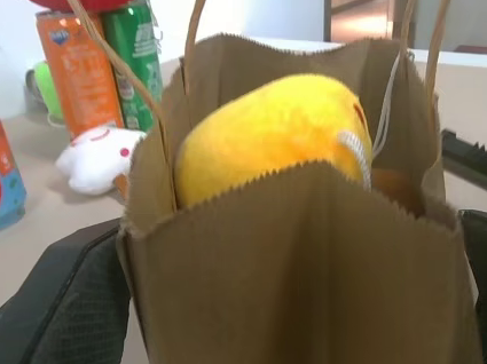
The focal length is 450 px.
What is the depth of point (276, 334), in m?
0.090
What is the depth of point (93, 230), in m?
0.081
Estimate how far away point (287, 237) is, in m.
0.082
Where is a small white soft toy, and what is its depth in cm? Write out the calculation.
Position in the image: (95, 158)
Opposite edges: (70, 187), (128, 129)
Apparent span = sqrt((128 - 70)^2 + (187 - 129)^2) = 82 px
Actual span: about 7.4 cm
Depth = focal length * actual span / apparent span = 450 * 7.4 / 82 = 40.6 cm
